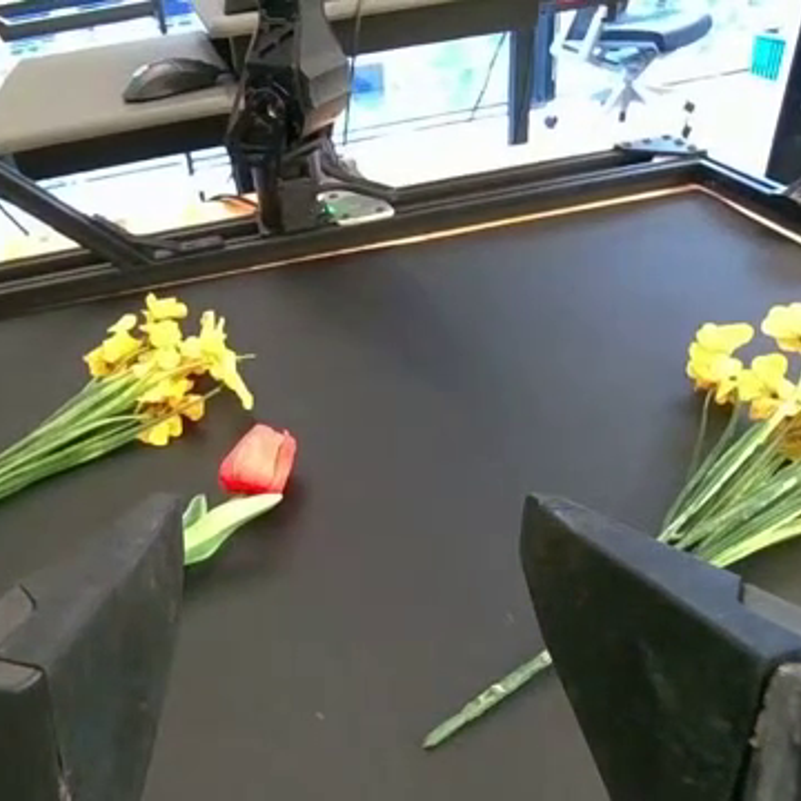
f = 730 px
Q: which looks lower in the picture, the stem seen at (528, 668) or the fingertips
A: the stem seen at (528, 668)
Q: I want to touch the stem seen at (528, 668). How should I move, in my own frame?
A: 0.075 meters to the right, 0.137 meters down and 0.128 meters forward
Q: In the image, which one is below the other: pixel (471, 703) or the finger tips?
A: pixel (471, 703)
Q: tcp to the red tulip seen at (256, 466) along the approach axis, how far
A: 0.230 meters
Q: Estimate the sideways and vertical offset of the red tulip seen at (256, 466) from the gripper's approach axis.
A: 0.035 meters to the left and 0.101 meters down
